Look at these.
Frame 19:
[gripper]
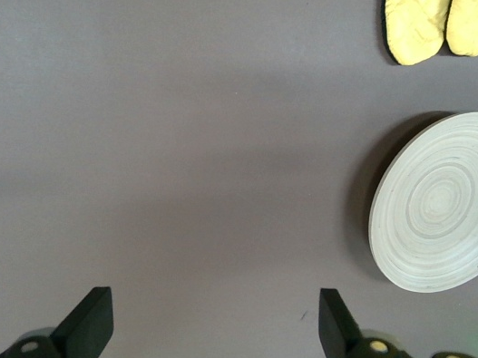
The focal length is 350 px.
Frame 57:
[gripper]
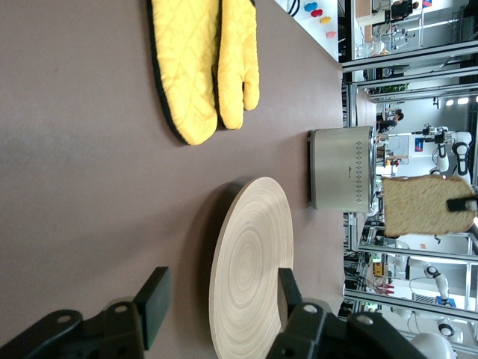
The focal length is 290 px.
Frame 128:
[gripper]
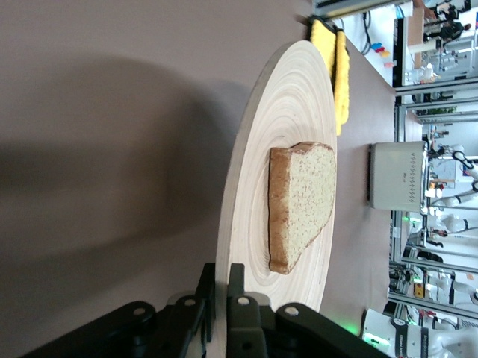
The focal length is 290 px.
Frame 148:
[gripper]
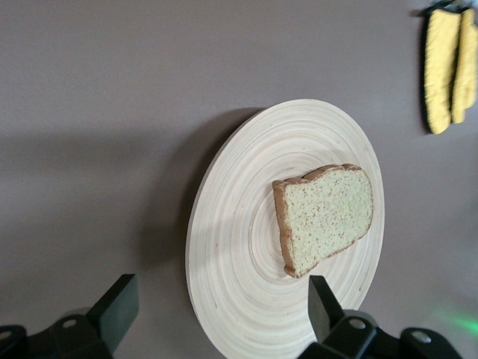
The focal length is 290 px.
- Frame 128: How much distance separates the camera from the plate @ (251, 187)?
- about 19.5 cm
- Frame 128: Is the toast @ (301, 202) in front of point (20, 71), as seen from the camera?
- no
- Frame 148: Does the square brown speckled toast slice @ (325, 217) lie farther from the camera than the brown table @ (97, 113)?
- yes
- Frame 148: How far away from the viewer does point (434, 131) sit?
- about 56.1 cm
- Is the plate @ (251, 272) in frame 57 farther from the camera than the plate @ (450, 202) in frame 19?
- no
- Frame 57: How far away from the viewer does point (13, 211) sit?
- about 19.3 cm
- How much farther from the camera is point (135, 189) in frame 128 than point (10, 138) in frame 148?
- 4.3 cm
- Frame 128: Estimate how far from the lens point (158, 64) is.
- about 25.9 cm
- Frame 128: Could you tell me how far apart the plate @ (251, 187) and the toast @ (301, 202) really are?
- about 7.5 cm
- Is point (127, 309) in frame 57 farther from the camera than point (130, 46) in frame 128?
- no
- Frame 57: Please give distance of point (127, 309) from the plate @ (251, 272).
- about 39.8 cm
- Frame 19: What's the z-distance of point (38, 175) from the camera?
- about 40.3 cm
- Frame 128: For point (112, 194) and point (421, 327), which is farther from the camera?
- point (421, 327)
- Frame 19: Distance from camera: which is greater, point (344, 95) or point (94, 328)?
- point (344, 95)
